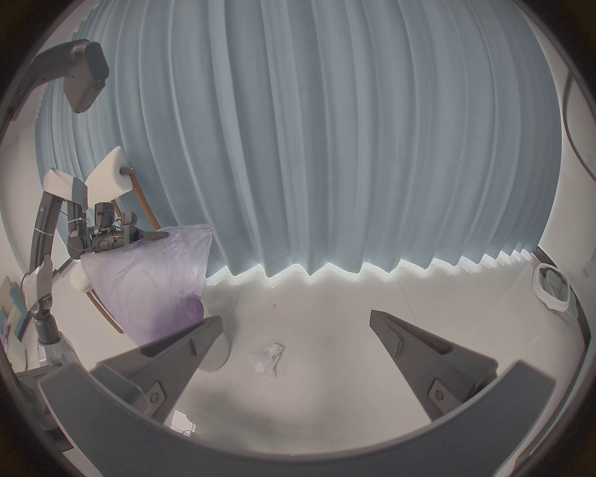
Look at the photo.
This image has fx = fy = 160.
Is the distance from the camera to point [221, 247] smaller than the distance from the camera to point [418, 202]? Answer yes or no. No
Depth of point [395, 136] from the viewer? Approximately 0.418 m
depth from camera for point [366, 270] Approximately 0.766 m
Camera distance of point [219, 212]? Approximately 0.654 m
Which sits closer to the camera, point [257, 137] or point [271, 281], in this frame? Point [257, 137]
I want to know how far point [219, 212] is from point [271, 281]. Approximately 0.403 m
